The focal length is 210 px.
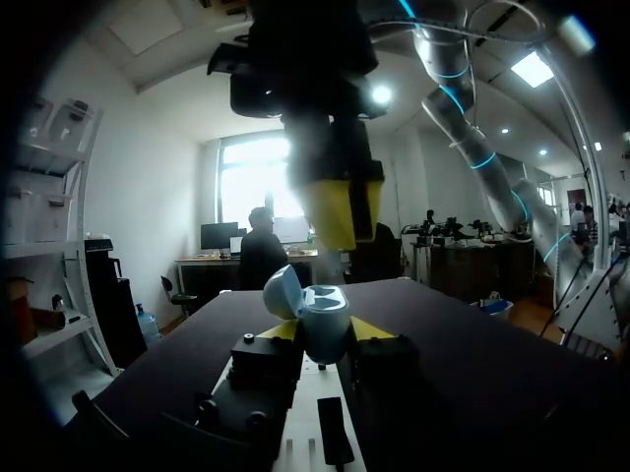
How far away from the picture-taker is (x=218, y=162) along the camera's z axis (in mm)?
2670

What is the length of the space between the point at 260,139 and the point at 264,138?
0.062 m

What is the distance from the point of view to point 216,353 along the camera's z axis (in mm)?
276

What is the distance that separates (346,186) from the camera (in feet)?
0.305

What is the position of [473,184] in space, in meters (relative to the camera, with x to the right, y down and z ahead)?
(2.515, -0.948, 2.729)

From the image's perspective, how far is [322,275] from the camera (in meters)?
2.571

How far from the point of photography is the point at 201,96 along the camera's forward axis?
1595 millimetres

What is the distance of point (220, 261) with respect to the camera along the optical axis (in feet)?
6.565

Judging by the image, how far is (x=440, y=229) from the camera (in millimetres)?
1821

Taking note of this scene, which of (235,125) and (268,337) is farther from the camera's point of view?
(235,125)

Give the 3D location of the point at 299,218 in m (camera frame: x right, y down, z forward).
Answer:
(-0.320, -0.286, 2.687)

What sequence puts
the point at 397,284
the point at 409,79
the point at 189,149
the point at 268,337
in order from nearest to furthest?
the point at 268,337, the point at 397,284, the point at 409,79, the point at 189,149

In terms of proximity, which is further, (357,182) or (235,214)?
(235,214)

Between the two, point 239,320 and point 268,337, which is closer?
point 268,337

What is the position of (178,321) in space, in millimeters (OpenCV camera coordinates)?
(-1742, 963, 1894)

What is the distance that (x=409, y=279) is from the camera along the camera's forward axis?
0.699 meters

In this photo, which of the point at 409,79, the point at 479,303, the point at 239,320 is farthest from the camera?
the point at 409,79

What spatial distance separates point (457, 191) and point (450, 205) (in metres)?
0.288

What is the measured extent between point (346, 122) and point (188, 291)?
2.881 metres

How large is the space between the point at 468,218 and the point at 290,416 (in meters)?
3.540

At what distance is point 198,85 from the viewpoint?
1.391 meters

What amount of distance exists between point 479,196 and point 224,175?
4.133 metres

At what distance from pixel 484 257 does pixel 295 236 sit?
2187 millimetres
